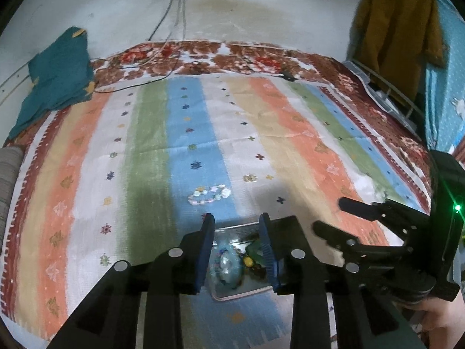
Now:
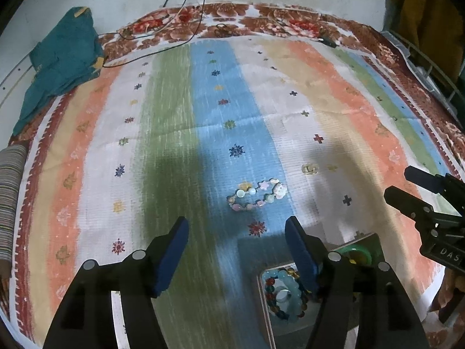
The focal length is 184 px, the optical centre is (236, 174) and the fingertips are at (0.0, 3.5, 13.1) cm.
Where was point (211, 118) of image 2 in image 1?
[179, 141]
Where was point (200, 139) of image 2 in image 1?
[170, 157]
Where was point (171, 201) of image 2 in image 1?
[147, 197]
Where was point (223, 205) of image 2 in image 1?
[184, 201]
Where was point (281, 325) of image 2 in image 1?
[224, 289]
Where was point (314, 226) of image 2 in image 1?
[253, 217]
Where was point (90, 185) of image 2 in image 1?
[85, 185]
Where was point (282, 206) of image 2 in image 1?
[227, 202]
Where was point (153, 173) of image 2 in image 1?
[135, 178]
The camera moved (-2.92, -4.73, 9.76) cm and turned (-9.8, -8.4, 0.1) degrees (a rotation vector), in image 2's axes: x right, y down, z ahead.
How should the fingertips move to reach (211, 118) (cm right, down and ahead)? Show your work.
Same point in image 1: (179, 141)
Lens distortion: small
Without the rotation = (179, 141) rotated by (9.8, 8.4, -0.1) degrees = (206, 109)
Shift in y = 109 - 118 = -9 px, too small to triangulate
Depth ≈ 30.7 cm
Right of the camera ≈ -4.3 cm
Down from the camera ≈ -9.8 cm
From the fingertips = (right, down, depth) - fingertips = (-4.3, -9.8, 30.7) - (0.0, 3.5, 13.1) = (-4.3, -13.3, 17.6) cm
Is that point where the fingertips would close? no
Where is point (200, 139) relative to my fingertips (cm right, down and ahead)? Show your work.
Same point in image 1: (170, 157)
Lens distortion: too large to triangulate
Depth ≈ 28.4 cm
Right of the camera = (x - centre x) · depth / focal length = (200 - 236) · 28.4 / 184 = -5.6 cm
Down from the camera = (y - centre y) · depth / focal length = (139 - 174) · 28.4 / 184 = -5.4 cm
From the fingertips = (right, down, depth) - fingertips = (-5.6, -5.4, 28.4) - (0.0, 3.5, 13.1) = (-5.6, -8.9, 15.3) cm
Is that point where the fingertips would close? no
